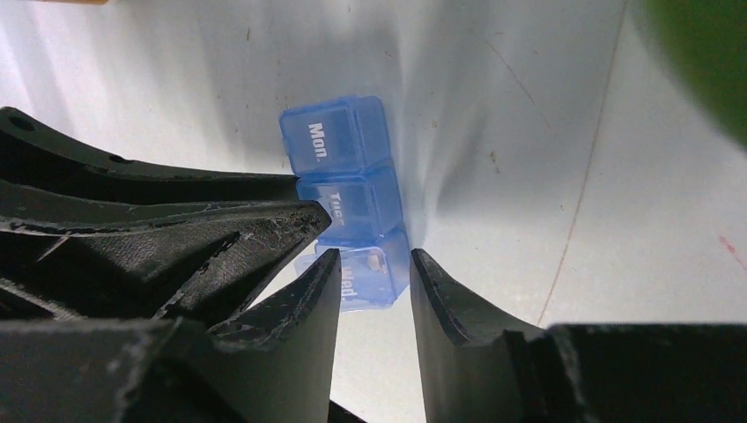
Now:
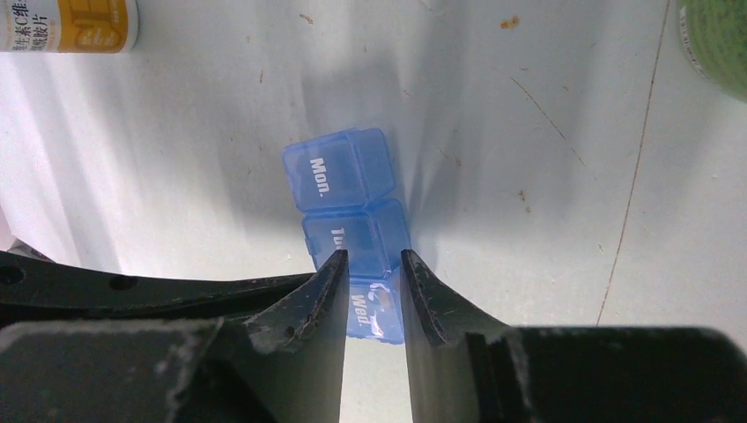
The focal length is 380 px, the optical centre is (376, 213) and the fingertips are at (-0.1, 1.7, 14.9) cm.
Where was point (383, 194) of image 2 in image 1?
[379, 161]
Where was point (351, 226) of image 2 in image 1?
[347, 191]
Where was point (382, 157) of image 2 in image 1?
[380, 125]
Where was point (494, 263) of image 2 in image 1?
[468, 223]
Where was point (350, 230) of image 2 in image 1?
[345, 195]
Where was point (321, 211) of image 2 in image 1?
[317, 175]
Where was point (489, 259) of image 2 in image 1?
[463, 219]
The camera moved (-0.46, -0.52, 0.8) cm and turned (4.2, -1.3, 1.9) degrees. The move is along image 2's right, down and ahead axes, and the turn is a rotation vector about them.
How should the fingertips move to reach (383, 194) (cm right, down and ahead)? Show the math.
Same point in image 1: (379, 161)
Lens distortion: small
Corrected for the turn = (379, 161) rotated by (-4.2, 1.3, -1.9) degrees = (386, 189)
Disparity in y = 189 − 194 = -5 px, too small to triangulate
Depth ≈ 14.5 cm
Right of the camera = (x − centre x) × depth ÷ focal length = (383 − 376) × 14.5 ÷ 380 = 0.3 cm
Down from the camera = (y − centre y) × depth ÷ focal length = (194 − 213) × 14.5 ÷ 380 = -0.7 cm
From the fingertips = (right, down, depth) − fingertips = (0.3, -0.7, 14.5) − (-0.1, 1.7, 14.9) = (0.4, -2.4, -0.4) cm
If I closed now, would that point be between the fingertips? no
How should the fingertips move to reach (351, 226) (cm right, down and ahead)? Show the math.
Same point in image 1: (347, 191)
Lens distortion: small
Corrected for the turn = (347, 191) rotated by (-4.2, 1.3, -1.9) degrees = (355, 220)
Disparity in y = 220 − 226 = -6 px, too small to triangulate
Depth ≈ 14.7 cm
Right of the camera = (x − centre x) × depth ÷ focal length = (351 − 376) × 14.7 ÷ 380 = -1.0 cm
Down from the camera = (y − centre y) × depth ÷ focal length = (226 − 213) × 14.7 ÷ 380 = 0.5 cm
From the fingertips = (right, down, depth) − fingertips = (-1.0, 0.5, 14.7) − (-0.1, 1.7, 14.9) = (-0.9, -1.2, -0.2) cm
If I closed now, would that point be between the fingertips? maybe
